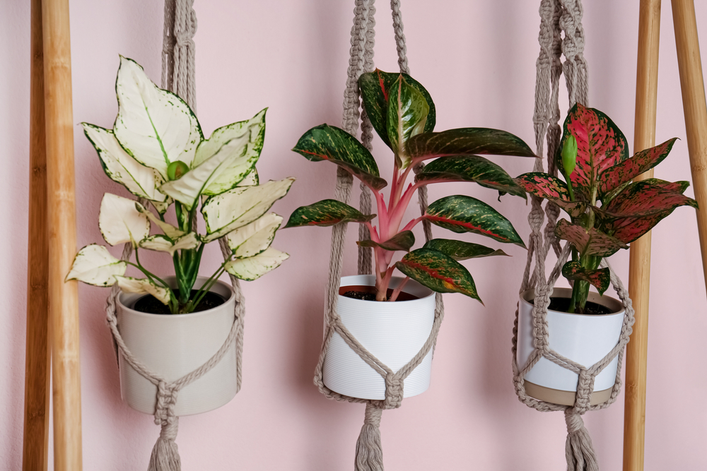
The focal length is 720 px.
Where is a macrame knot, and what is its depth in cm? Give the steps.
Location: (165, 403)
Edges: (163, 425), (167, 383)
Size in pixels = sqrt((167 - 163)**2 + (425 - 383)**2) = 42 px
Physical size ~ 4.6 cm
Distance from the camera = focal length * physical size / size in pixels = 720 * 4.6 / 42 = 78.9 cm
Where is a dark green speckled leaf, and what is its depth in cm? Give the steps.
Location: (466, 143)
Edges: (406, 145), (527, 145)
Size in pixels = 527 - 406 = 121 px
Physical size ~ 13.3 cm
Distance from the camera = focal length * physical size / size in pixels = 720 * 13.3 / 121 = 79.1 cm
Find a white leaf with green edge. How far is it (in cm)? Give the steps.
Location: (153, 120)
Edges: (120, 58), (187, 164)
Size in pixels = sqrt((187 - 120)**2 + (164 - 58)**2) = 125 px
Physical size ~ 13.1 cm
Distance from the camera = focal length * physical size / size in pixels = 720 * 13.1 / 125 = 75.5 cm
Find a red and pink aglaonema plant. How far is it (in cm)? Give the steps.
Location: (410, 150)
Edges: (359, 78), (480, 299)
Size in pixels = sqrt((480 - 359)**2 + (299 - 78)**2) = 252 px
Physical size ~ 28.8 cm
Distance from the camera = focal length * physical size / size in pixels = 720 * 28.8 / 252 = 82.3 cm
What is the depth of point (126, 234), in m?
0.772
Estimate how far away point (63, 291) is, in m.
0.753
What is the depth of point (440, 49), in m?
1.051
